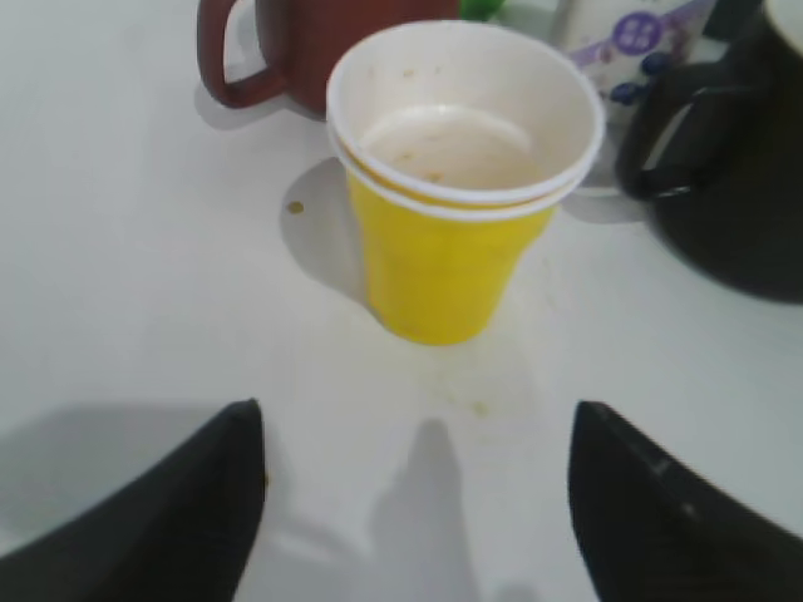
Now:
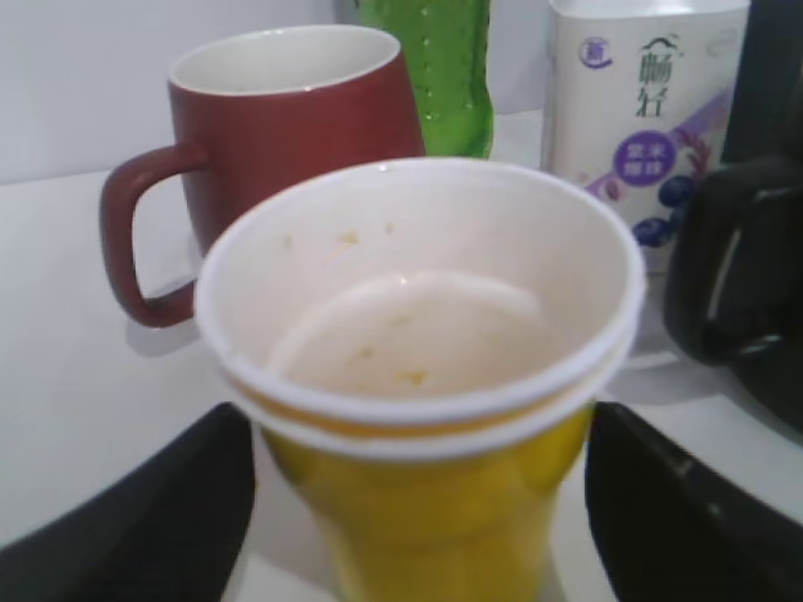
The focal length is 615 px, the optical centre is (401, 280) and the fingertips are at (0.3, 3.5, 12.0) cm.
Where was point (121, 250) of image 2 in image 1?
[213, 44]
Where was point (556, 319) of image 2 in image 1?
[540, 154]
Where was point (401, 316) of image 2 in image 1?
[435, 134]
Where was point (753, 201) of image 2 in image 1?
[695, 93]
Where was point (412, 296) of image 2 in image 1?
[444, 122]
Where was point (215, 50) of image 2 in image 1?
out of view
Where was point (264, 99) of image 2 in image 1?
out of view
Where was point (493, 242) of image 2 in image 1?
[508, 95]
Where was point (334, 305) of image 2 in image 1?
[393, 119]
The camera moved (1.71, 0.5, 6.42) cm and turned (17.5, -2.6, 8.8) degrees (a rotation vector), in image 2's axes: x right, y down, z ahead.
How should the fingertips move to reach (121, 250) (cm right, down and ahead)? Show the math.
Same point in image 1: (213, 44)
Lens distortion: small
Without the rotation = (213, 44) rotated by (-17.5, 2.6, -8.8) degrees = (236, 270)
Disparity in x = 236 - 121 = 115 px
Pixels from centre = 236 - 401 = -165 px
Depth = (focal length * move right - pixels from centre * move ahead) / disparity = (615 * 1.71 - (-165) * 6.42) / 115 = (1051.65 - (-1059.3)) / 115 = 2110.95 / 115 = 18.4 cm
Right of the camera = (x - centre x) * depth / focal length = (121 - 401) * 18.4 / 615 = -8.4 cm
Down from the camera = (y - centre y) * depth / focal length = (250 - 280) * 18.4 / 615 = -0.9 cm
Offset = (right, down, depth) - fingertips = (-8.4, -0.9, 18.4) - (0.3, 3.5, 12.0) = (-8.7, -4.4, 6.4) cm
Would the fingertips close on that exact spot? no
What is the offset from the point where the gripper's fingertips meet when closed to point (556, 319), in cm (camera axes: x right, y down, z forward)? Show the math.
Same point in image 1: (540, 154)
Lens distortion: small
Without the rotation = (540, 154) rotated by (-17.5, 2.6, -8.8) degrees = (560, 321)
Disparity in x = 560 - 556 = 4 px, too small to triangulate
Depth by eye ~ 11.6 cm
Right of the camera = (x - centre x) * depth / focal length = (556 - 401) * 11.6 / 615 = 2.9 cm
Down from the camera = (y - centre y) * depth / focal length = (319 - 280) * 11.6 / 615 = 0.7 cm
Offset = (right, down, depth) - fingertips = (2.9, 0.7, 11.6) - (0.3, 3.5, 12.0) = (2.6, -2.8, -0.4) cm
Would the fingertips close on that exact spot? no
